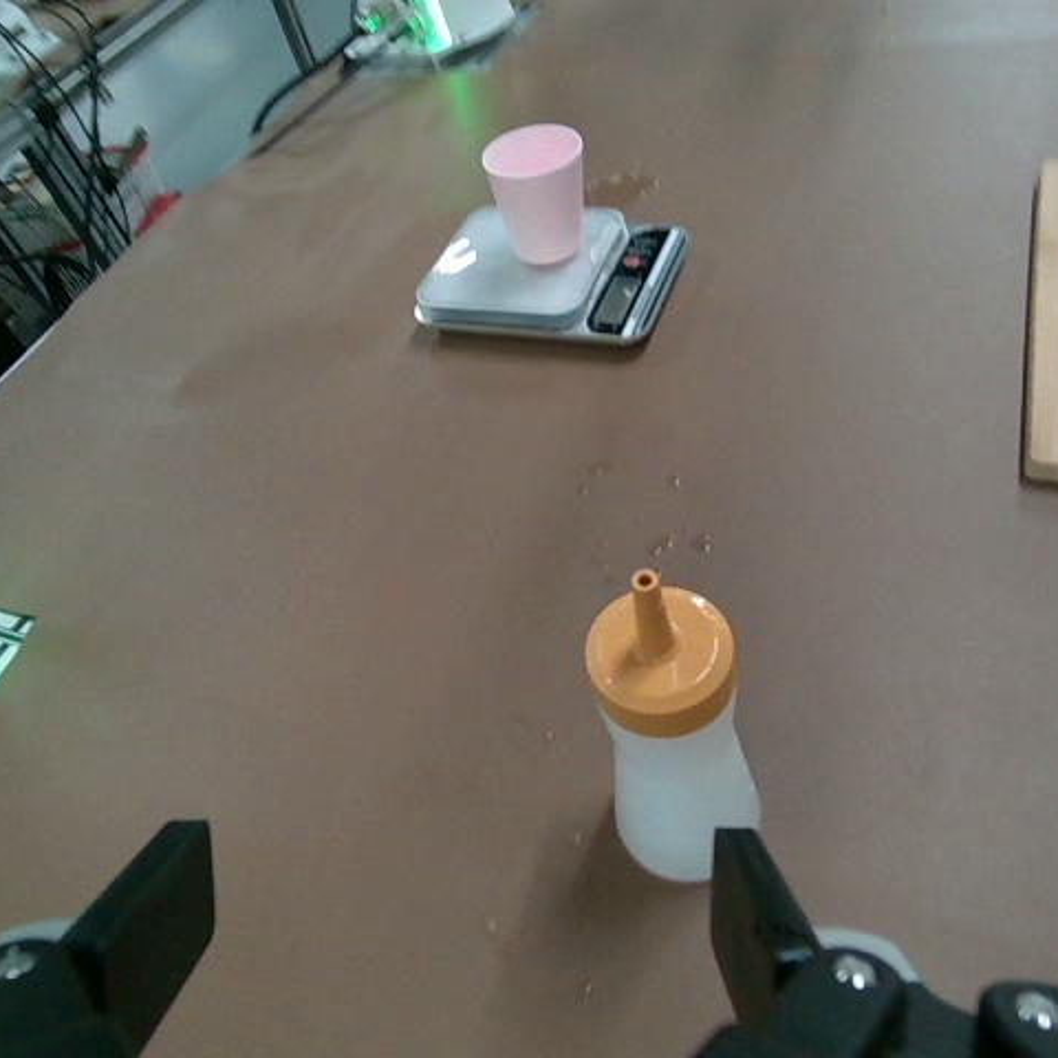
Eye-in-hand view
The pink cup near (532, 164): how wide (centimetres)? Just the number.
7
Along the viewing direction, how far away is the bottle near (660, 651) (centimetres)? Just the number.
30
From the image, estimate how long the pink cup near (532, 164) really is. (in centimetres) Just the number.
10
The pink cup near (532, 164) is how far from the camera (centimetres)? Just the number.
63
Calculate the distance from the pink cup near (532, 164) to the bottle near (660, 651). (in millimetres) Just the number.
461
